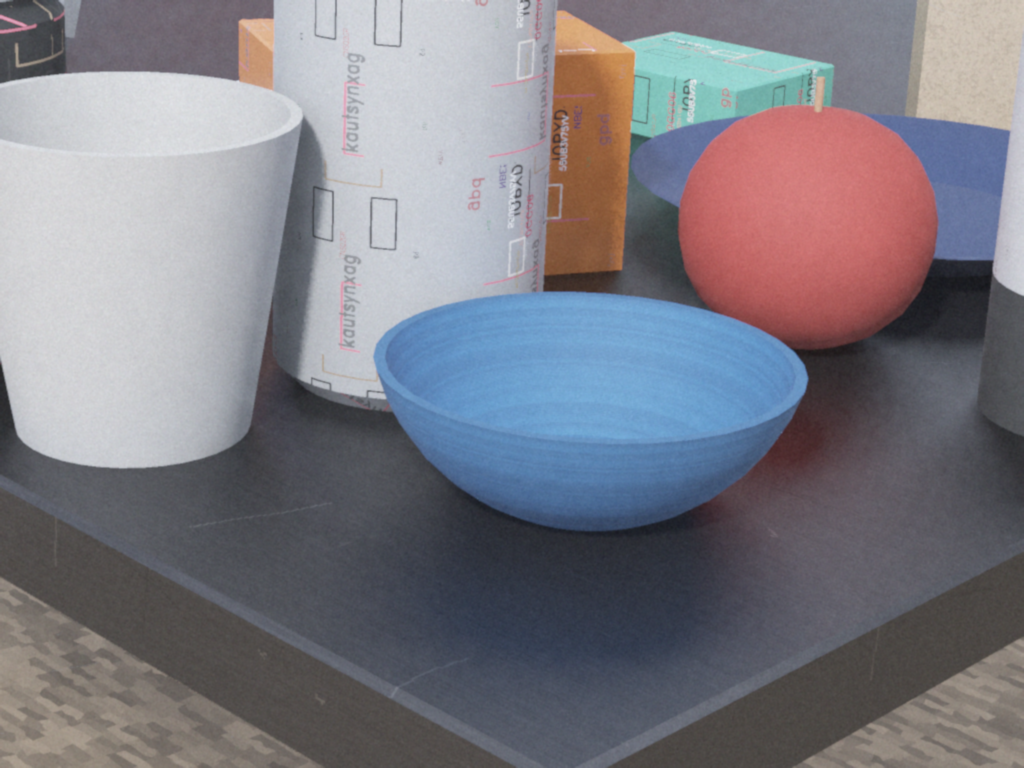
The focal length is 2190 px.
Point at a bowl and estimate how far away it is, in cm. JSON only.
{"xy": [588, 393], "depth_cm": 60.1}
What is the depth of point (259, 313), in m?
0.576
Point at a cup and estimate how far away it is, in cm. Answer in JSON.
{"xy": [138, 260], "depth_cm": 54.2}
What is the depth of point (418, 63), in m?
0.574
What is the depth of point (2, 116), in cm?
58.8
